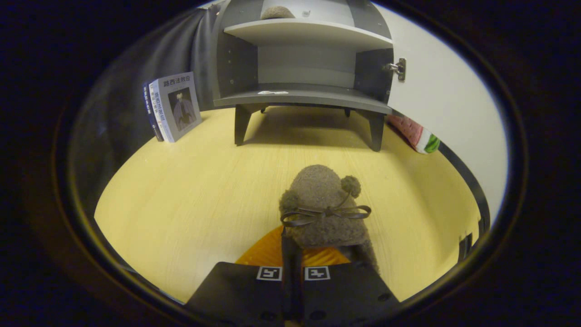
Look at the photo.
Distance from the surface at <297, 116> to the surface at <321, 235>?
46.6 cm
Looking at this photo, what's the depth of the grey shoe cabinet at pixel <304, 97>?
23.6 cm
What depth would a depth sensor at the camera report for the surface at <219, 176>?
24.3 cm
